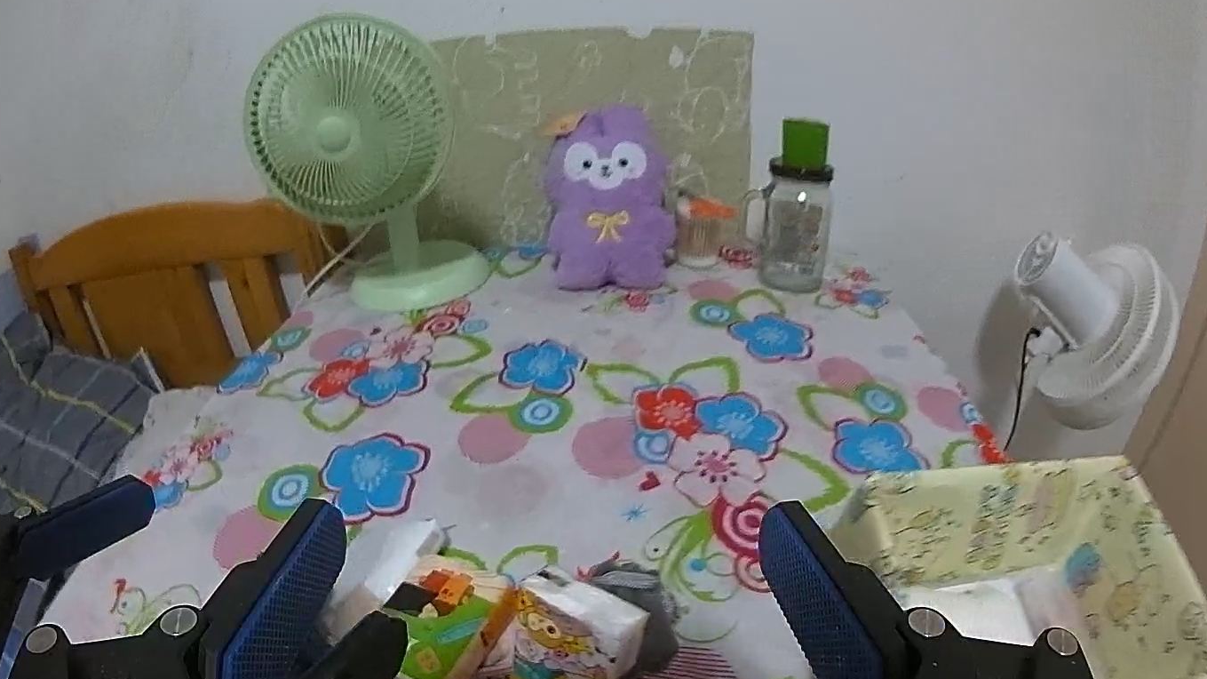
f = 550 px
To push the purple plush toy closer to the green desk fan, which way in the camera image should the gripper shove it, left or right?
Left.

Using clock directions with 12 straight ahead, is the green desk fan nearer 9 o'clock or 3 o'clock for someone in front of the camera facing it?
3 o'clock.

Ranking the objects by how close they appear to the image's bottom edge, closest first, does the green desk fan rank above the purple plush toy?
No.

